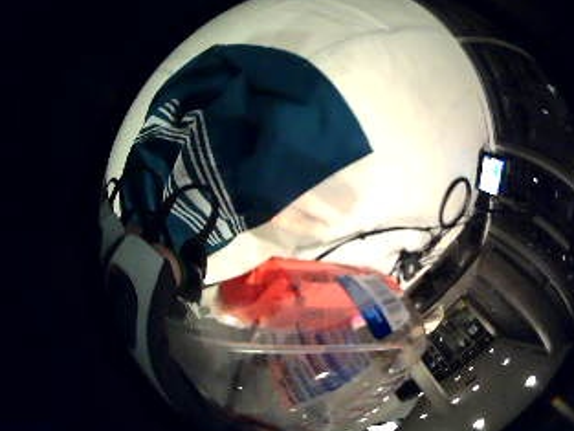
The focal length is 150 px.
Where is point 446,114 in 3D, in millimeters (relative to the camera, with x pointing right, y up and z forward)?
(284, 213, 125)

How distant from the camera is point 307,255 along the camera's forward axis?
0.829 feet

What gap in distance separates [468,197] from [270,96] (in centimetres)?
52.0

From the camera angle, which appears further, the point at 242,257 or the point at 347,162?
the point at 242,257

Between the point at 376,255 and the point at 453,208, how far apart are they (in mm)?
261

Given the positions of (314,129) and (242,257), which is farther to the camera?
(242,257)

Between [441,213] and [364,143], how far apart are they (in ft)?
0.881

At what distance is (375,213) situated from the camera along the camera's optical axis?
219mm

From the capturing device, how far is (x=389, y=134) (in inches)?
6.51

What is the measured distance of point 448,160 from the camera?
0.164m

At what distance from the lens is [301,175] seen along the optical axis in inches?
7.64

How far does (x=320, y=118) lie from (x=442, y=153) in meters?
0.256

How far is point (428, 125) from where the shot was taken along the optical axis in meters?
0.145

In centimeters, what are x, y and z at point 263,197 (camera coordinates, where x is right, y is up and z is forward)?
(-3.3, 2.5, 20.8)

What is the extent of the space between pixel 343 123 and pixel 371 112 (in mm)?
52

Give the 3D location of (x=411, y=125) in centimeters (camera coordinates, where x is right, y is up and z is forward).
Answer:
(18.5, 15.3, 15.3)

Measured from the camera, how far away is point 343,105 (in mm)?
146

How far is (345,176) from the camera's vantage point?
0.646 ft

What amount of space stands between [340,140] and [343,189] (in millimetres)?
72

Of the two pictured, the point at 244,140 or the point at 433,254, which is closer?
the point at 244,140

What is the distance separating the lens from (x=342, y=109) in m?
0.149
